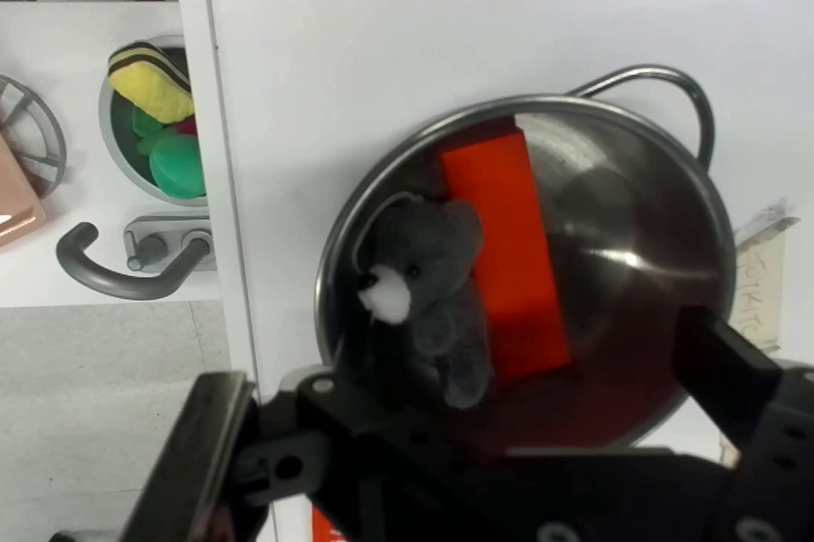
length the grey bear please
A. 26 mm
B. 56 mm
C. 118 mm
B

